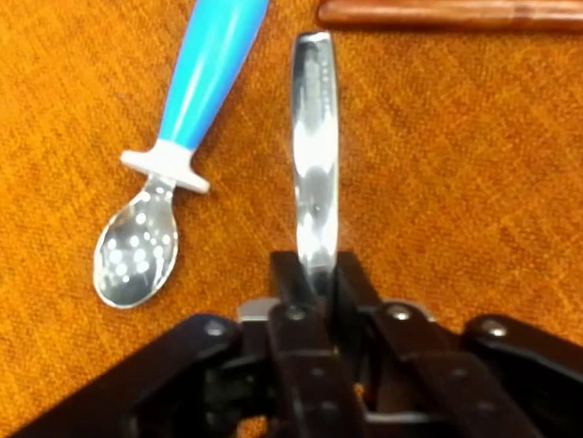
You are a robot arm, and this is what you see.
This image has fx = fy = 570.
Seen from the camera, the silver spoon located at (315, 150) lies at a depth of 156 mm.
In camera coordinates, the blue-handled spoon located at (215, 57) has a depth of 189 mm.
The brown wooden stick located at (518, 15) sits 196 mm from the camera.
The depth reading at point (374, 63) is 203 mm.
